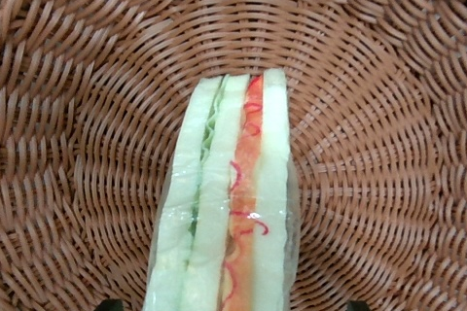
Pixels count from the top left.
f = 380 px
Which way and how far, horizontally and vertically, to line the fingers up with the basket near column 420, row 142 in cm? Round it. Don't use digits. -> right by ten centimetres and up by seven centimetres
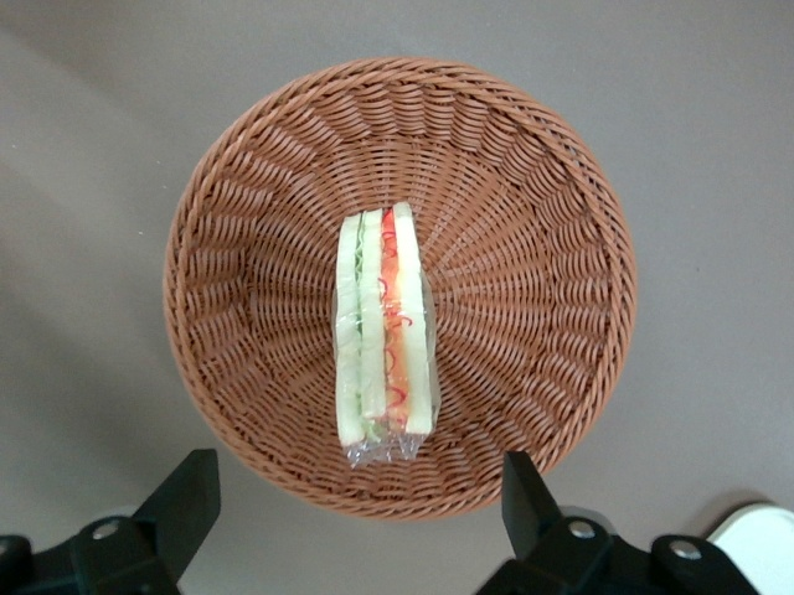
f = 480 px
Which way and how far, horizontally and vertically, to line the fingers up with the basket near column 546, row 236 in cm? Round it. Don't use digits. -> right by eleven centimetres and up by seven centimetres
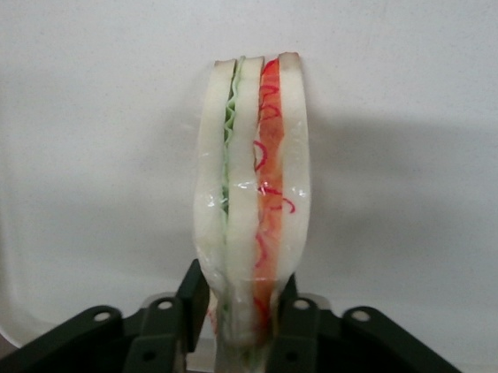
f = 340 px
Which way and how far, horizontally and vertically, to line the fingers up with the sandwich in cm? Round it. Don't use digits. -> right by one centimetre and up by five centimetres
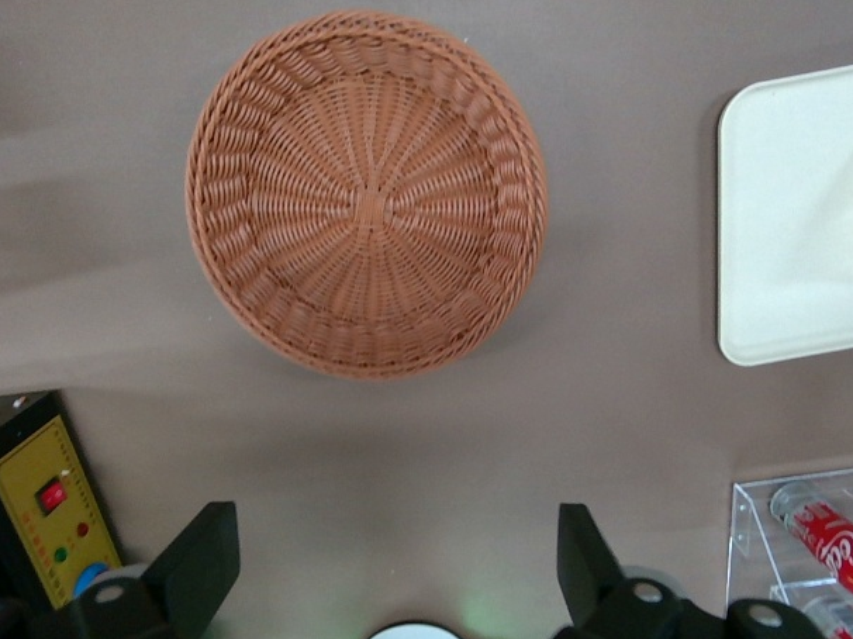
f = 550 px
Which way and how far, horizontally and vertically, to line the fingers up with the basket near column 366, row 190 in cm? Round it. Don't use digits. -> left by five centimetres and up by thirteen centimetres
